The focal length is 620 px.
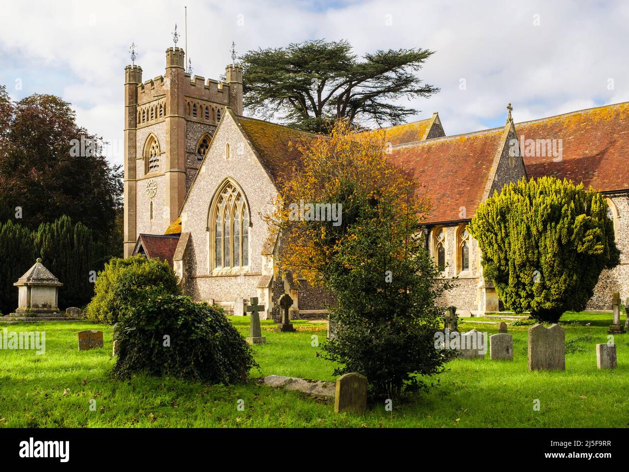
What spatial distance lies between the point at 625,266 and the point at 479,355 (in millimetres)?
16627

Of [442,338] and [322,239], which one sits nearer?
[442,338]

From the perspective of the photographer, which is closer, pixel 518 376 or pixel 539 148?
pixel 518 376

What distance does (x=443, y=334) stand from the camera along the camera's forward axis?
29.9ft

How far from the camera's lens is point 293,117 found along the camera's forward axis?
44.3m

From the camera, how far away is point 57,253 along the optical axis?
32.5 metres

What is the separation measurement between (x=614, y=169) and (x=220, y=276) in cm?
1884

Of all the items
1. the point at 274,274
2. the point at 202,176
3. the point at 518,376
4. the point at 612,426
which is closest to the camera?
the point at 612,426

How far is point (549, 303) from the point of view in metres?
20.5

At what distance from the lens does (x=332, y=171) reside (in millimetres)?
22296

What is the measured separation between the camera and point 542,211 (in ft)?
67.8

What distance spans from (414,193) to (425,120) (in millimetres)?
10631

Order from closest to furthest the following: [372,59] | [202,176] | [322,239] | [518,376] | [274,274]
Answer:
[518,376] → [322,239] → [274,274] → [202,176] → [372,59]

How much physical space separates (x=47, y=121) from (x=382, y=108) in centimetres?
2311

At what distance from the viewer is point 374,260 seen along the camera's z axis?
938cm

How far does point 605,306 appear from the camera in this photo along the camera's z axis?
27.1m

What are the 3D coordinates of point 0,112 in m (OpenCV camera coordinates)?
(-20.57, -8.10, 40.46)

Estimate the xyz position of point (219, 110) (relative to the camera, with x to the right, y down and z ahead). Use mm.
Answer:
(-7231, -9536, 46852)

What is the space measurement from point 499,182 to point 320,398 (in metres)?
20.5

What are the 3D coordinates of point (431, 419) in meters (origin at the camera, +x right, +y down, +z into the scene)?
(1.54, 2.41, 8.10)

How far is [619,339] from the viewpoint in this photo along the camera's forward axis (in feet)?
54.5

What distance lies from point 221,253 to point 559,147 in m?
17.6

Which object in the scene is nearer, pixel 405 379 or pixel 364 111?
pixel 405 379
